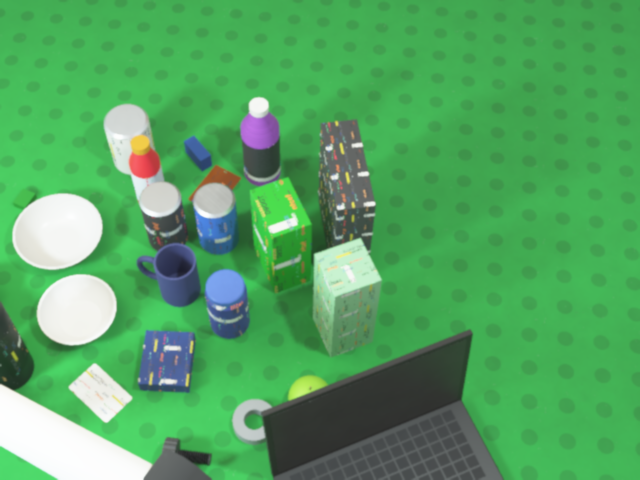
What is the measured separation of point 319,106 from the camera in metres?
1.79

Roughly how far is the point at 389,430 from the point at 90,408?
45.2 cm

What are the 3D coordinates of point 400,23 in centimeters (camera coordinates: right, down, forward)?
(15.6, -42.1, 189.6)

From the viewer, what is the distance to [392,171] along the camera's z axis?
5.623ft

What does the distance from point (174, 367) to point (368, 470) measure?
33.0 cm

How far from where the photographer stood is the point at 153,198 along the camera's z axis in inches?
60.22

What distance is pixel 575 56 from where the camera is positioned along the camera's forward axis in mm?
1860

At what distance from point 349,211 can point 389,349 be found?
252 mm

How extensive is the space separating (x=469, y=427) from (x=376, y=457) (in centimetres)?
14.8

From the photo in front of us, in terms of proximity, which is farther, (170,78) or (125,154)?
(170,78)

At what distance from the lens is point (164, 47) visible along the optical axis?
1.85 m

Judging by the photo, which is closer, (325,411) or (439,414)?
(325,411)

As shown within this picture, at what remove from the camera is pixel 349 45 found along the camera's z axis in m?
1.86

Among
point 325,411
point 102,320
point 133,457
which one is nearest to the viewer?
point 133,457

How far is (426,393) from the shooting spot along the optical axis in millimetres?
1414

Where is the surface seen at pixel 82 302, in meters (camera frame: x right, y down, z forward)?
(-0.381, 0.100, 1.565)

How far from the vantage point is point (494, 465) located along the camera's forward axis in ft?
4.69

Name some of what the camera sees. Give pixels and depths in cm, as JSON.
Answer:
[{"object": "bottle", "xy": [144, 164], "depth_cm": 155.9}, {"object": "box", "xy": [345, 296], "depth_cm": 136.6}]
